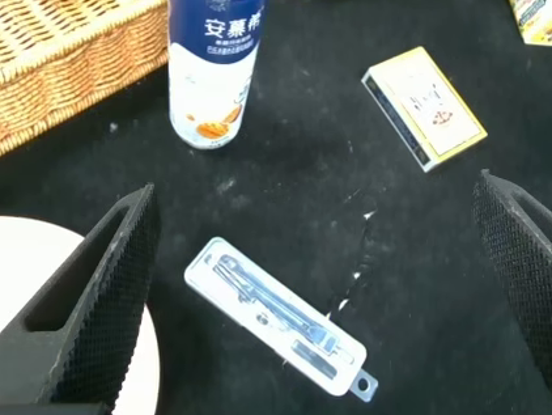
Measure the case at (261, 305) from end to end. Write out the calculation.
True span ≈ 12.6 cm
Edge pixels: (197, 256), (357, 378)
Apparent span = √((357 − 197)² + (378 − 256)²) = 201 px
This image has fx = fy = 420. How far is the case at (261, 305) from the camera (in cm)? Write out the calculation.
Distance = focal length × true span ÷ apparent span = 420 × 12.6 ÷ 201 = 26.3 cm
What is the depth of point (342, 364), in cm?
26.4
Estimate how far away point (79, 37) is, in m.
0.241
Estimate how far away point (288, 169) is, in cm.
31.7
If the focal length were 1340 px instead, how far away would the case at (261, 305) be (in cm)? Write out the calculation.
Distance = focal length × true span ÷ apparent span = 1340 × 12.6 ÷ 201 = 84.0 cm
